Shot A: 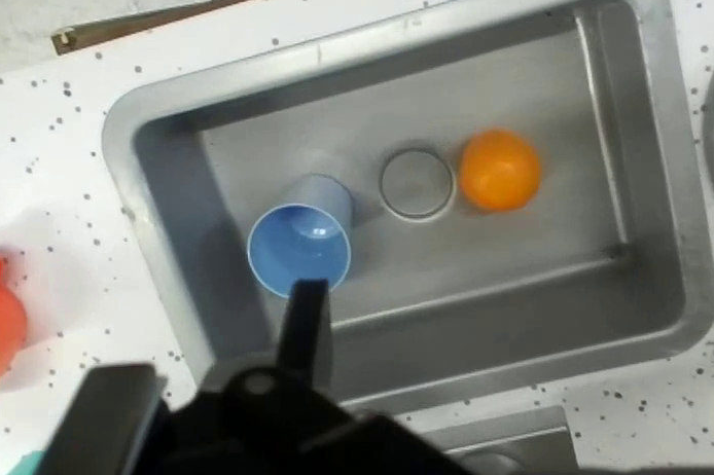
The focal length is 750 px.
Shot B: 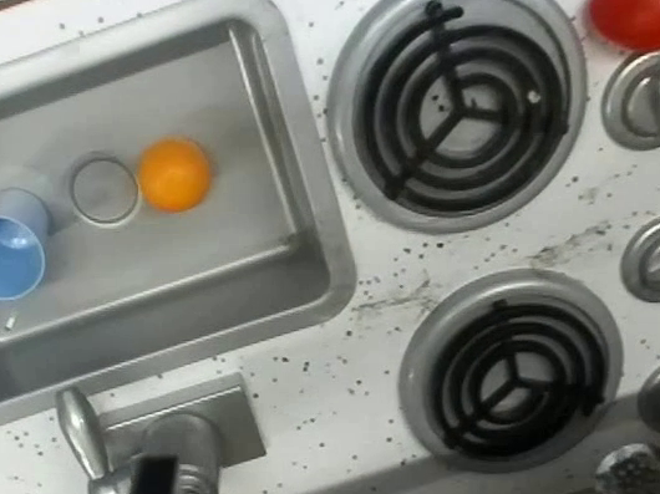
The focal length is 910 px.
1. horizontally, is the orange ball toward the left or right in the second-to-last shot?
right
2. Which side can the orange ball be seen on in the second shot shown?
left
